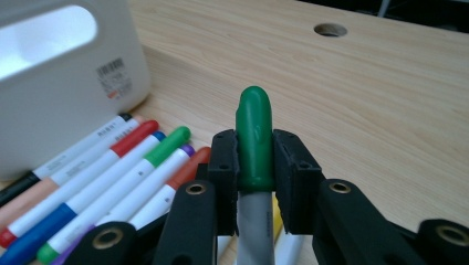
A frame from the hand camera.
**If the photo were rotated 90 degrees clockwise, would the green cap at (253,138) appear below or above the barcode sticker at (115,77)?
a. below
b. above**
a

**With only rightward moves allowed in the camera's view, which of the green cap at (253,138) or the barcode sticker at (115,77) should be moved to close the gap between them?
a. the barcode sticker
b. the green cap**
a

**If a sensor reports each object's distance from the lens in meters, which reading would be higher, the barcode sticker at (115,77) or the green cap at (253,138)?
a. the barcode sticker
b. the green cap**
a

**If a grayscale depth render shows close things white and distant things black, which would be blacker, the green cap at (253,138) or the barcode sticker at (115,77)?
a. the green cap
b. the barcode sticker**
b

